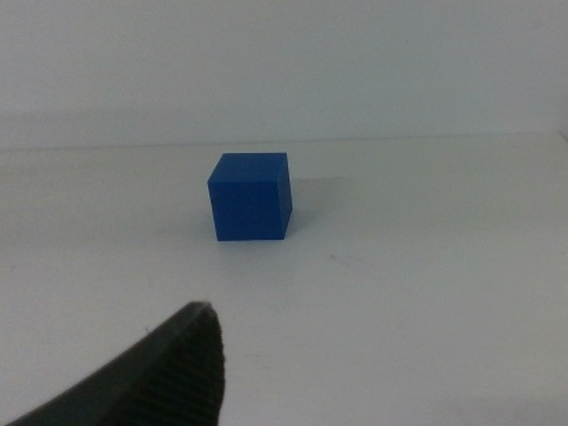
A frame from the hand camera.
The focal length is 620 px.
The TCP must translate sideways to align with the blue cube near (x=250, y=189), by 4.0 inches to the left.
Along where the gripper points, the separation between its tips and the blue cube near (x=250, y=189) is 12.7 inches.
